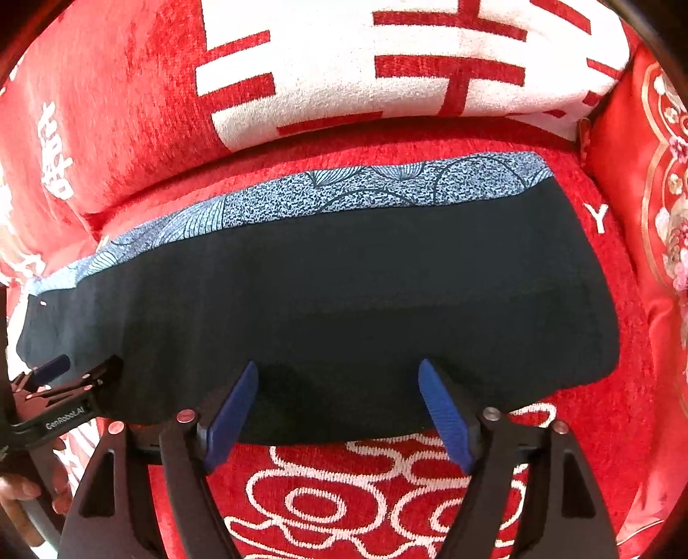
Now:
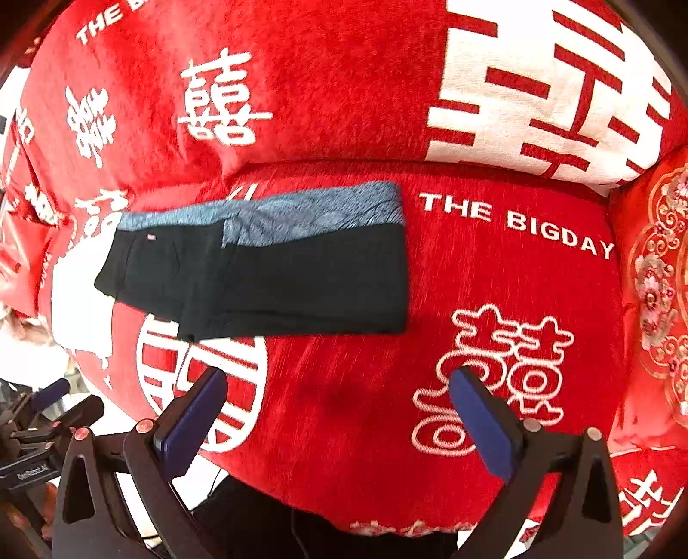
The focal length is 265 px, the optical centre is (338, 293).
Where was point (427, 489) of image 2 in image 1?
out of view
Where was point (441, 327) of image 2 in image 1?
hidden
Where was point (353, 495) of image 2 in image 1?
out of view
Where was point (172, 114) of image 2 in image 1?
[34, 176]
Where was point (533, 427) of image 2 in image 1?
on the gripper
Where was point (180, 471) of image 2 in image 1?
on the gripper
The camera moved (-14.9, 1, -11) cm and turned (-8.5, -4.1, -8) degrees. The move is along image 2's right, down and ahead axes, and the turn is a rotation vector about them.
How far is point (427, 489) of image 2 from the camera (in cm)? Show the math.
Same point in image 1: out of view, so can't triangulate
Depth by eye ≈ 20.1 cm
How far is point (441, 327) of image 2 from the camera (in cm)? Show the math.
Same point in image 1: hidden, so can't triangulate
Depth by eye ≈ 23.7 cm
